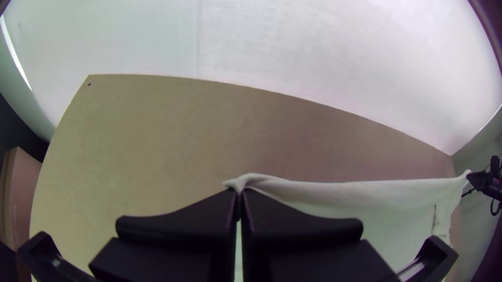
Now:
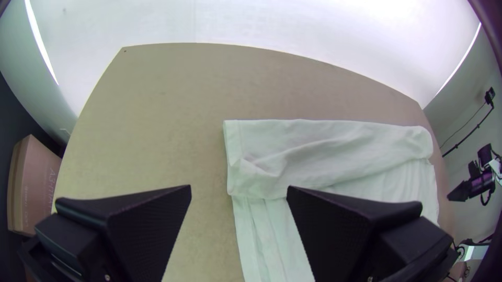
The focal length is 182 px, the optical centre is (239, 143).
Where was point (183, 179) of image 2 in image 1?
out of view
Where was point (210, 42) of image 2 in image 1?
[217, 77]
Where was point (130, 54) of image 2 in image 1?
[93, 93]
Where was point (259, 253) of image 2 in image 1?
out of view
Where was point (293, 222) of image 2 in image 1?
out of view
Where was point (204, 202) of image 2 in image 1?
out of view
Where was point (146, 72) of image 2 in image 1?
[104, 144]
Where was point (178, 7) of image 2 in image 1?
[160, 13]
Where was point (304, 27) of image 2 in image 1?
[370, 72]
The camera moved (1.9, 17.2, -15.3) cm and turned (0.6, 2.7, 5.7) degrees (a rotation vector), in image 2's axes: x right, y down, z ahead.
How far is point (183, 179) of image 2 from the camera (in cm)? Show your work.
Match in image 1: out of view, so can't triangulate
Depth by eye ≈ 23.7 cm
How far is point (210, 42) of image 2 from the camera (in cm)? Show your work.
Match in image 1: (217, 77)
Lens distortion: too large to triangulate
Depth by eye ≈ 42.0 cm
